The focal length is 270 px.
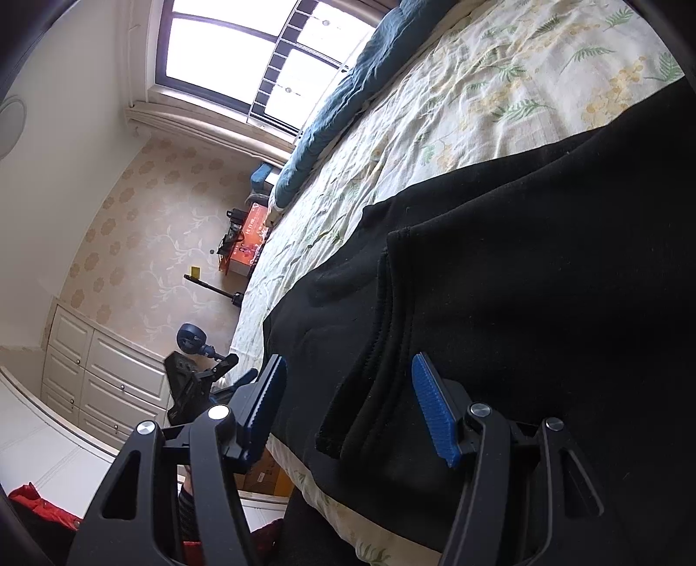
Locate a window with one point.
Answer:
(244,52)

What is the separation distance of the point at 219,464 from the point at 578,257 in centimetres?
13.5

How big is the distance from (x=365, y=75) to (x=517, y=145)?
0.666m

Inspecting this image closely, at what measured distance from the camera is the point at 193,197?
81.73 inches

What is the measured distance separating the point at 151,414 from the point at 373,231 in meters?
2.367

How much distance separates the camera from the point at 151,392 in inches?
63.56

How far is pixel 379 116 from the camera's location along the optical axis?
1.641ft

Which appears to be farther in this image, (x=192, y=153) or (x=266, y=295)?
(x=192, y=153)

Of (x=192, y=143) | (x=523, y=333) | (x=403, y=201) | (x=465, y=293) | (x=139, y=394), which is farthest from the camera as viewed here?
(x=192, y=143)

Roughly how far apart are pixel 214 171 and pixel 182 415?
2.565 metres

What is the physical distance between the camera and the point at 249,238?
195.2cm

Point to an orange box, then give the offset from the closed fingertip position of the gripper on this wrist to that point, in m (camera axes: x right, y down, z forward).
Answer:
(248, 248), offset (-0.790, -0.373, 1.812)

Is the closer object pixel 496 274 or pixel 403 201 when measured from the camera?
pixel 496 274

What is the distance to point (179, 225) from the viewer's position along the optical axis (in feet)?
6.545

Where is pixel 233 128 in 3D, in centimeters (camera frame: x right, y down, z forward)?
(-98.3, -137.3, 178.4)

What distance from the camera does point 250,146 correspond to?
187.2cm

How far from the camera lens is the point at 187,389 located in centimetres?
31.5

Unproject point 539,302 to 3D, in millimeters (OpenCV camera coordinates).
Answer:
(74, 4, 87)

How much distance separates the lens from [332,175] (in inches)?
24.40
